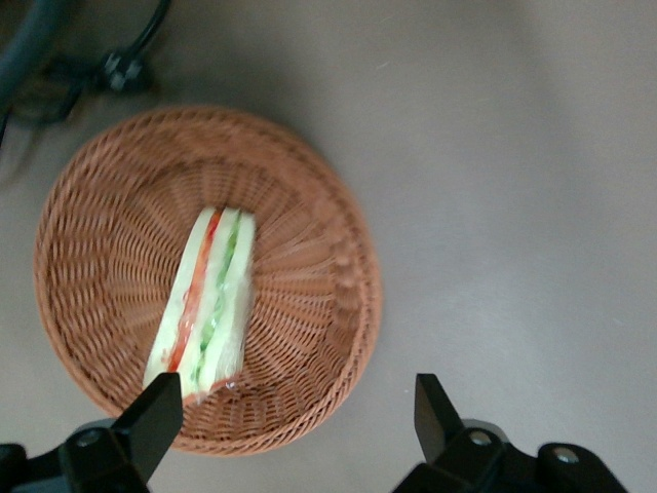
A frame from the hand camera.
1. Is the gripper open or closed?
Open
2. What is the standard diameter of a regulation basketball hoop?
18 inches (about 46 cm)
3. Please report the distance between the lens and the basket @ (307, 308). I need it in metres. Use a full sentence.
The camera sees the basket @ (307, 308) at a depth of 0.360 m.
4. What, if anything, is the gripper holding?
Nothing
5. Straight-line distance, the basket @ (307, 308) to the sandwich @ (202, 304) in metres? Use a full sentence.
The basket @ (307, 308) and the sandwich @ (202, 304) are 0.101 m apart.
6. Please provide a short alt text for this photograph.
A wrapped sandwich lies in a round, brown wicker basket on a grey surface, with black gripper fingers in the foreground.
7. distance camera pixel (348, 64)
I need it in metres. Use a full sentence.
Pixel (348, 64) has a depth from the camera of 0.330 m.
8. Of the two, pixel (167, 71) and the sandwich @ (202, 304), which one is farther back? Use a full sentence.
Looking at pixel (167, 71) and the sandwich @ (202, 304), the one further back is pixel (167, 71).
